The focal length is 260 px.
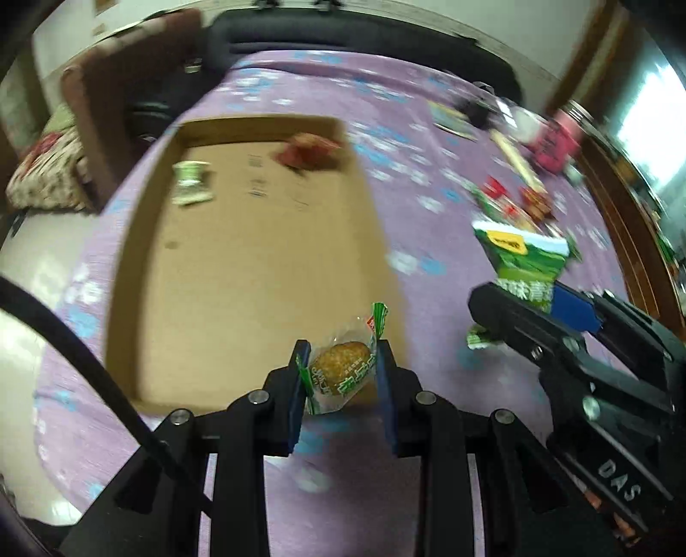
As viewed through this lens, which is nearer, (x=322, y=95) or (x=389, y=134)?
(x=389, y=134)

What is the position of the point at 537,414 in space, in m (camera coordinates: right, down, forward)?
(0.195, 0.131, 0.182)

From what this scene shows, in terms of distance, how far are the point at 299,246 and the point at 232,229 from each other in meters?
0.063

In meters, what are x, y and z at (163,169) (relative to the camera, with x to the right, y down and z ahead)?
(-0.187, -0.120, 0.213)

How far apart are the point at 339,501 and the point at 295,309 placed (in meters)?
0.147

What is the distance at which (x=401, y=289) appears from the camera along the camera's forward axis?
220mm

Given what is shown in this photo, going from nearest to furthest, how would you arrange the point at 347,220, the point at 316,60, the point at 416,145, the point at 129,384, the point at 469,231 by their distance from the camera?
the point at 129,384
the point at 347,220
the point at 469,231
the point at 416,145
the point at 316,60

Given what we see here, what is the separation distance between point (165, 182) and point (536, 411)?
17.59 inches

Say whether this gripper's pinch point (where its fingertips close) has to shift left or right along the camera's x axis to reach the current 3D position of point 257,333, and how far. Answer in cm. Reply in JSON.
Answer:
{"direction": "left", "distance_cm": 5.9}

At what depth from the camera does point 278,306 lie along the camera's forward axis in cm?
19.2

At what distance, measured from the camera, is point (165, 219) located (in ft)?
0.682

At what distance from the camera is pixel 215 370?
0.163 meters

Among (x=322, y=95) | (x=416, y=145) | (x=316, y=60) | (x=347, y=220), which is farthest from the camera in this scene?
(x=316, y=60)

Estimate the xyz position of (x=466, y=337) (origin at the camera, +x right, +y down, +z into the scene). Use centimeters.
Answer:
(11.0, 4.8, 21.0)

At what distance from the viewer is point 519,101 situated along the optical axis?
0.994 m

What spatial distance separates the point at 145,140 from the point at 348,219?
126.6 cm

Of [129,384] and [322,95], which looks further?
[322,95]

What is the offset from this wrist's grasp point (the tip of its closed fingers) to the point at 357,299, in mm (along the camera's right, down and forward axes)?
(14, -21, 76)

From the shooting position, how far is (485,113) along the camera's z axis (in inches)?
15.21

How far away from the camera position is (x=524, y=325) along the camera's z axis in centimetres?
7.8

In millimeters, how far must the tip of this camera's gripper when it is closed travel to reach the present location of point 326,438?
77

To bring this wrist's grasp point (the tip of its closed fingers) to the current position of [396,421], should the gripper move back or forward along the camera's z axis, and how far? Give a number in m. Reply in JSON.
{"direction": "back", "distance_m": 0.059}

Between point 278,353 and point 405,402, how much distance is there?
11.9cm

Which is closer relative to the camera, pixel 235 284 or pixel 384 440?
pixel 384 440

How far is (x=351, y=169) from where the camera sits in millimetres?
243

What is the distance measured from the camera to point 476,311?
0.101 m

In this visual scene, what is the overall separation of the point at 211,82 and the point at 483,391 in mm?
1534
